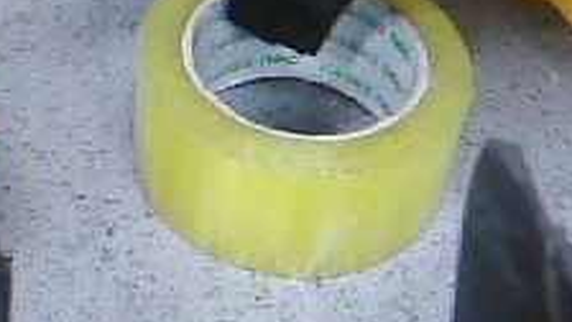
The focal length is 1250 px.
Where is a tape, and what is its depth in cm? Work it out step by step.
Location: (292, 200)
Endpoints: (140, 101), (456, 145)
Span in the image = √((456 - 140)² + (145 - 101)²) = 319 px
True span ≈ 10.0 cm
Distance = focal length · true span / span in the image = 1250 · 10.0 / 319 = 39.2 cm
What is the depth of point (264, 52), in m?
0.459
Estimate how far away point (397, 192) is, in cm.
38.4
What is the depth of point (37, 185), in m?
0.418
